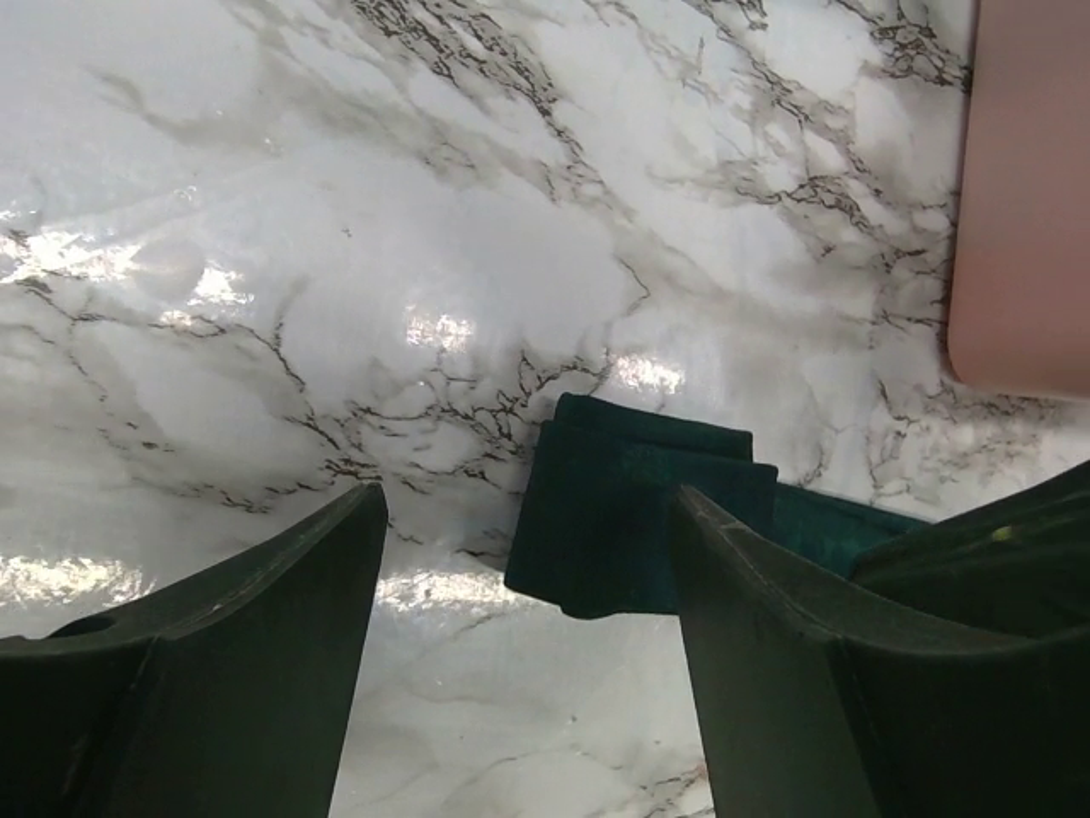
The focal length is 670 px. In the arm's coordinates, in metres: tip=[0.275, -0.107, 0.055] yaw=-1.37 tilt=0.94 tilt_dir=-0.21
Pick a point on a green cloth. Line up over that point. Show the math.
Green cloth: pixel (588, 549)
Where the gripper would land: (457, 479)
Error right in the image ≈ 0.020 m
Error up in the image ≈ -0.015 m
Image right, in the arm's axes = (cos(yaw), sin(yaw)) = (cos(-1.37), sin(-1.37)) = (0.199, -0.980)
Image up, in the arm's axes = (-sin(yaw), cos(yaw)) = (0.980, 0.199)
Move = error right × image right + error up × image up = 0.020 × (0.199, -0.980) + (-0.015) × (0.980, 0.199) = (-0.011, -0.023) m
Goal = tip + move = (0.275, -0.107) + (-0.011, -0.023) = (0.264, -0.130) m
Distance to move = √((-0.011)² + (-0.023)²) = 0.025 m
Lined up before moving (within 0.02 m)? 0.025 ≥ 0.02, so no
